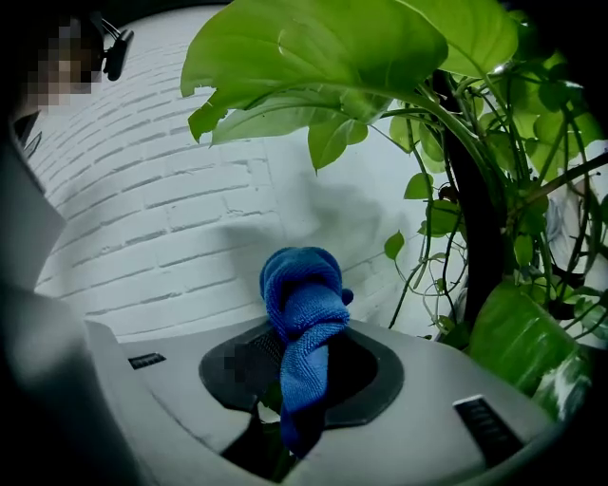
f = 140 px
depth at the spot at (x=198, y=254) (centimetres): 27
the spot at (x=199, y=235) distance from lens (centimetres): 27
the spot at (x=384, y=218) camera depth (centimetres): 49
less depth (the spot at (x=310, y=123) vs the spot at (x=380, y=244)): spot at (x=310, y=123)
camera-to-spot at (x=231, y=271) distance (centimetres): 30
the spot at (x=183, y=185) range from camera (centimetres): 26
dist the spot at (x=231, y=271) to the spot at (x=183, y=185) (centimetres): 23
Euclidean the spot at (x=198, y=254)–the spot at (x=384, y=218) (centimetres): 58
